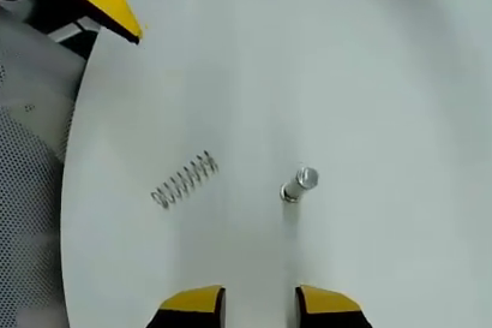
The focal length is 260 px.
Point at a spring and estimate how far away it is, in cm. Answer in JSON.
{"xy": [175, 189], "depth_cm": 18.3}
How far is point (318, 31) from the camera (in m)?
0.215
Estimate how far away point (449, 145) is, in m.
0.192
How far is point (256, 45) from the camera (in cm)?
21.1
